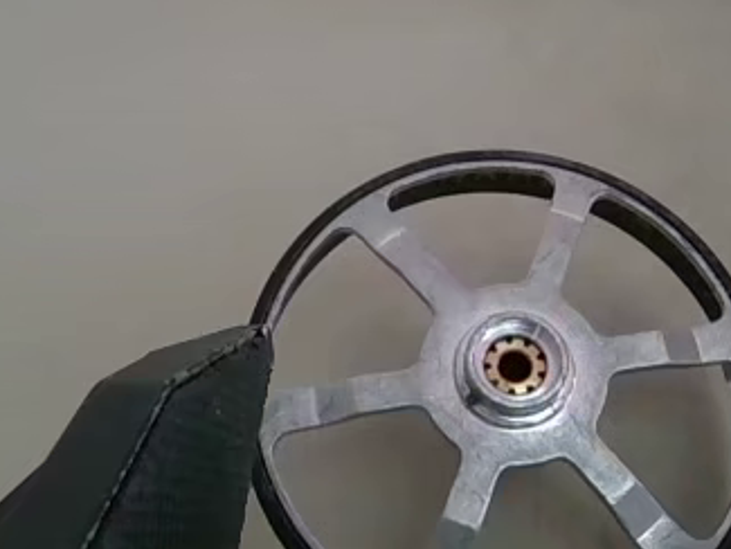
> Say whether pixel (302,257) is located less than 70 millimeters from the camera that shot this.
No.
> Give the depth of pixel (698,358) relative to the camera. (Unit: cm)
10.7 centimeters.
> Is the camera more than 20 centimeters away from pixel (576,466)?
No.
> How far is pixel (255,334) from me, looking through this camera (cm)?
9.6 centimeters.
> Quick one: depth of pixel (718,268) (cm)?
11.2 centimeters.
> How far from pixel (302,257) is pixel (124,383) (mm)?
42 millimeters.
